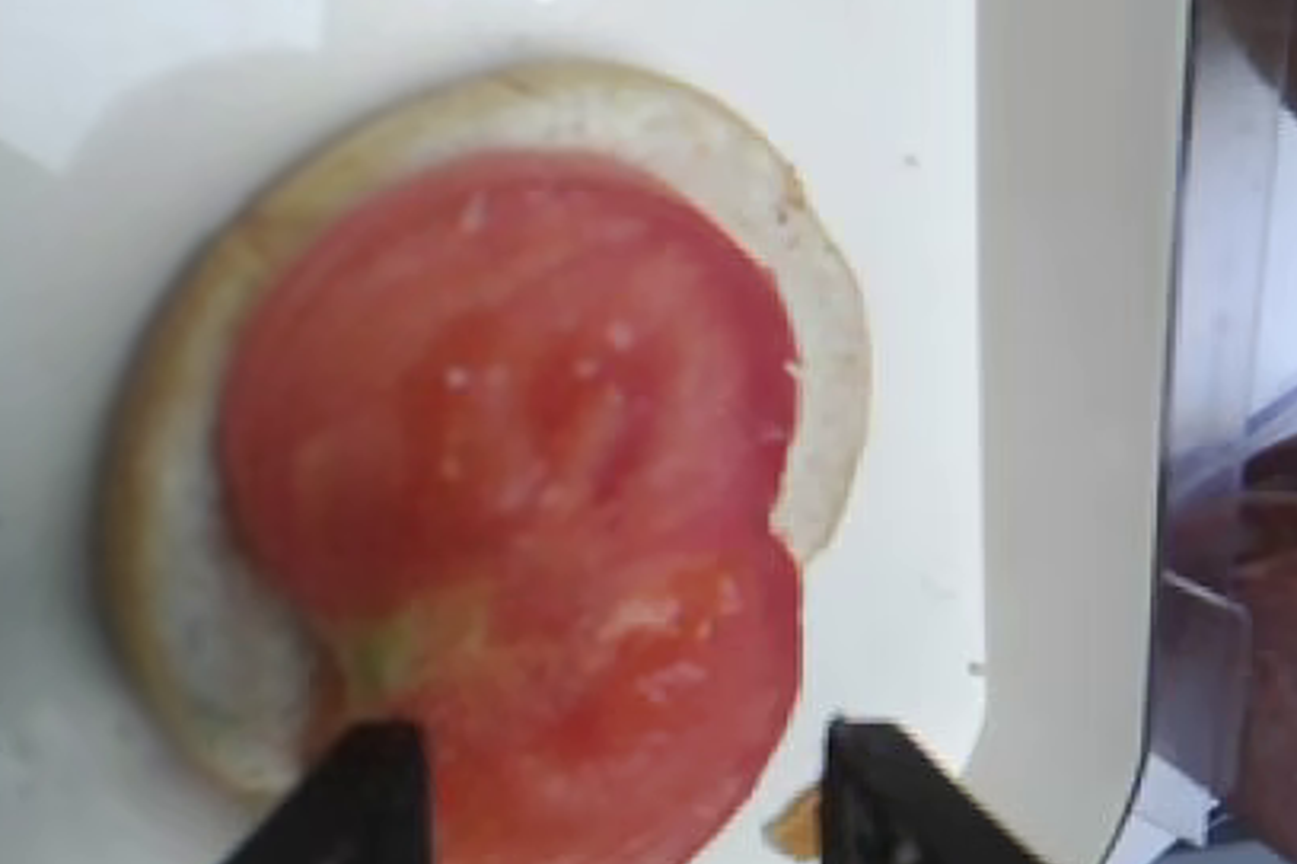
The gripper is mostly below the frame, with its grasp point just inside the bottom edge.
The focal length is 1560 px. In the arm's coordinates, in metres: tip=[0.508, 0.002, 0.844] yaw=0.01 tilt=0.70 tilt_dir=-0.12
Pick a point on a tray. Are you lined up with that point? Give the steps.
Tray: at (1078, 263)
Where the gripper would land, going straight down: (417, 673)
Offset right in the image ≈ 0.107 m
Offset up in the image ≈ 0.014 m
Image right, in the arm's axes = (cos(yaw), sin(yaw)) = (cos(0.01), sin(0.01)) = (1.000, 0.010)
Image up, in the arm's axes = (-sin(yaw), cos(yaw)) = (-0.010, 1.000)
Move = offset right * image right + offset up * image up = 0.107 * (1.000, 0.010) + 0.014 * (-0.010, 1.000) = (0.107, 0.015) m
New position = tip + move = (0.508, 0.002) + (0.107, 0.015) = (0.615, 0.017) m
Length of the move = sqrt(0.107^2 + 0.015^2) = 0.108 m
Lined up (within 0.02 m)? 0.108 >= 0.02, so no
